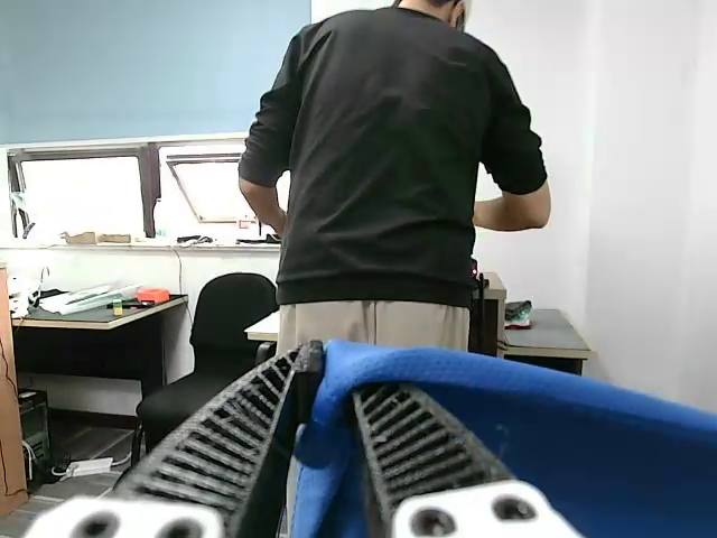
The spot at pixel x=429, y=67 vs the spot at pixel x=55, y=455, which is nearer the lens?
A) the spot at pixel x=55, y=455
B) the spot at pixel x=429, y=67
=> B)
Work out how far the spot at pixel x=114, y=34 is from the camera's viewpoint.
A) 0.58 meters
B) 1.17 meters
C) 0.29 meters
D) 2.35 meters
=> D)
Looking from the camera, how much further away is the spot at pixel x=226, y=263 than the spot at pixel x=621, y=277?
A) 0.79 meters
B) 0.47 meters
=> A)
